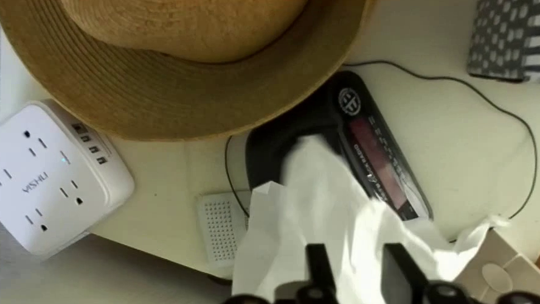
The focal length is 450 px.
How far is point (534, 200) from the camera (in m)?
0.319
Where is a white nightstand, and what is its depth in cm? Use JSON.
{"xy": [462, 136], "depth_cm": 31.7}
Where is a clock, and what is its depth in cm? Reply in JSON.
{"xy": [303, 130], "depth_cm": 29.1}
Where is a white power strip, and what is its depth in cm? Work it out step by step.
Pixel: (45, 173)
Edge pixels: (0, 123), (86, 233)
Size in pixels = √((86 - 0)² + (233 - 123)²) = 140 px
Real size ≈ 10.4 cm
Depth = focal length × real size / size in pixels = 450 × 10.4 / 140 = 33.4 cm
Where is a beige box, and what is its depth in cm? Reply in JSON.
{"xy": [511, 271], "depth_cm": 29.8}
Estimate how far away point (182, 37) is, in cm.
23.8
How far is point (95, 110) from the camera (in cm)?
32.5
